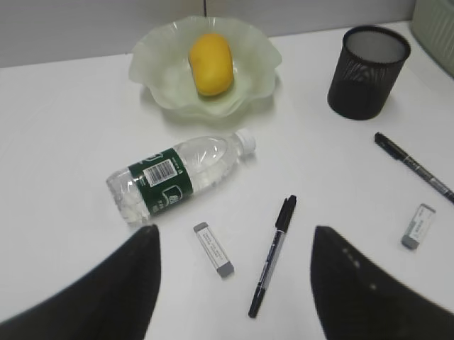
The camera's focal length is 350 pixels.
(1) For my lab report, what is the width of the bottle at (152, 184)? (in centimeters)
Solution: 5.8 centimeters.
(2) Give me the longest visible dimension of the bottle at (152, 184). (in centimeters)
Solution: 17.4 centimeters.
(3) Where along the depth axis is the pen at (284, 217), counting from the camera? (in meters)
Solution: 0.387 meters.
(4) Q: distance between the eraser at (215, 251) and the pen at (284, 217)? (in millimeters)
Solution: 86 millimeters.
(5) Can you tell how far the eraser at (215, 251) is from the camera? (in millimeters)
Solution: 363 millimeters.
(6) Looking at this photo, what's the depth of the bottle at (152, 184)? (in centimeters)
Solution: 36.4 centimeters.
